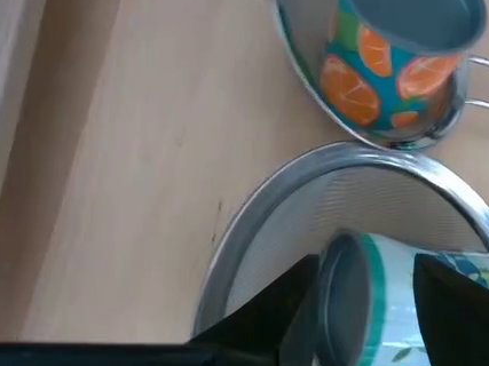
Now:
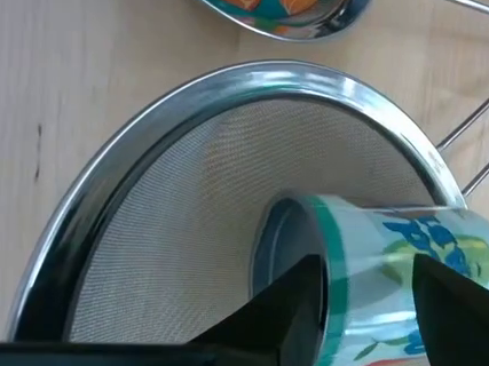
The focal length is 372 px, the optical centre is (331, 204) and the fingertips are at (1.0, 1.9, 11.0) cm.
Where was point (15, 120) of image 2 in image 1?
[205, 200]
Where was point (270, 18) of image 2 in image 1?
[379, 132]
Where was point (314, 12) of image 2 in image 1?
[414, 128]
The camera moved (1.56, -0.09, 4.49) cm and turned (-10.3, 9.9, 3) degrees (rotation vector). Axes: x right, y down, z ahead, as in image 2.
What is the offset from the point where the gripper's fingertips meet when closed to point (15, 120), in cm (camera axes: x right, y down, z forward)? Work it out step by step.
Same point in image 1: (205, 200)
Lens distortion: small
Without the rotation = (205, 200) rotated by (10.3, -9.9, -3) degrees = (123, 138)
Shift in x = 123 − 15 = 108 px
Pixels from centre = 123 − 331 = -208 px
Depth = (focal length × move right − pixels from centre × move ahead) / shift = (372 × 1.56 − (-208) × 4.49) / 108 = (580.32 − (-933.92)) / 108 = 1514.24 / 108 = 14.0 cm
Right of the camera = (x − centre x) × depth / focal length = (15 − 331) × 14.0 / 372 = -11.9 cm
Down from the camera = (y − centre y) × depth / focal length = (120 − 204) × 14.0 / 372 = -3.2 cm
From the fingertips = (right, down, depth) − fingertips = (-11.9, -3.2, 14.0) − (1.0, 1.9, 11.0) = (-12.9, -5.1, 3.0) cm
If I closed now, would that point be between the fingertips? no
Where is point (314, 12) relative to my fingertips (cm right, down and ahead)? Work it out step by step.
Same point in image 1: (414, 128)
Lens distortion: small
Without the rotation = (414, 128) rotated by (10.3, -9.9, -3) degrees = (345, 55)
Shift in y = 55 − 12 = 43 px
Pixels from centre = 55 − 204 = -149 px
Depth = (focal length × move down − pixels from centre × move ahead) / shift = (372 × (-0.09) − (-149) × 4.49) / 43 = (-33.48 − (-669.01)) / 43 = 635.53 / 43 = 14.8 cm
Right of the camera = (x − centre x) × depth / focal length = (314 − 331) × 14.8 / 372 = -0.7 cm
Down from the camera = (y − centre y) × depth / focal length = (12 − 204) × 14.8 / 372 = -7.6 cm
From the fingertips = (right, down, depth) − fingertips = (-0.7, -7.6, 14.8) − (1.0, 1.9, 11.0) = (-1.7, -9.5, 3.8) cm
If I closed now, would that point be between the fingertips? no
